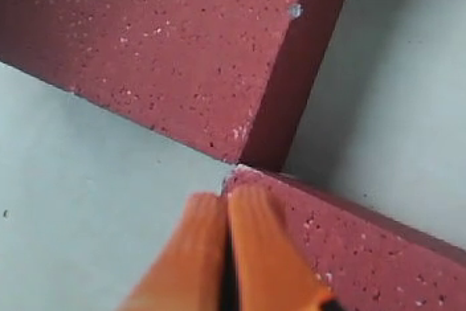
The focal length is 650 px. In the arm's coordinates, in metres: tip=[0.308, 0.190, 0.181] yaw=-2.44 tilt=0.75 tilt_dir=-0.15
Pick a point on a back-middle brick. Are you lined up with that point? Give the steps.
Back-middle brick: at (448, 307)
Spot straight below the gripper: (455, 213)
Gap right in the image ~ 0.006 m
Gap up in the image ~ -0.031 m
Image right, in the arm's axes = (cos(yaw), sin(yaw)) = (cos(-2.44), sin(-2.44)) = (-0.764, -0.645)
Image up, in the arm's axes = (-sin(yaw), cos(yaw)) = (0.645, -0.764)
Move = gap right * image right + gap up * image up = 0.006 * (-0.764, -0.645) + (-0.031) * (0.645, -0.764) = (-0.025, 0.020) m
Target = tip + move = (0.308, 0.190) + (-0.025, 0.020) = (0.283, 0.210) m
Length of the move = sqrt((-0.025)**2 + 0.020**2) = 0.032 m
Lined up (within 0.02 m)? 0.032 >= 0.02, so no
